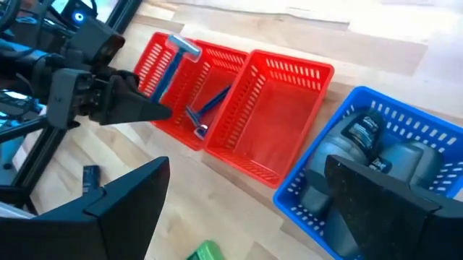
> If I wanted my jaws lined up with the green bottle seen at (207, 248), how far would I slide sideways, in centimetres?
Estimate: 3.9 centimeters to the left.
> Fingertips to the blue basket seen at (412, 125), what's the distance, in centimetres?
approx 20.5 centimeters
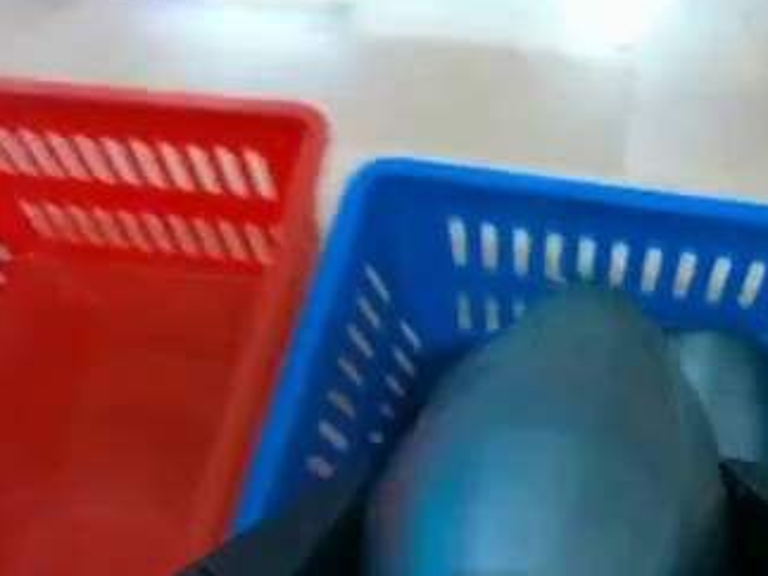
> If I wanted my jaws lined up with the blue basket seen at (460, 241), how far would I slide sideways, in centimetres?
Estimate: 1.6 centimeters to the left.
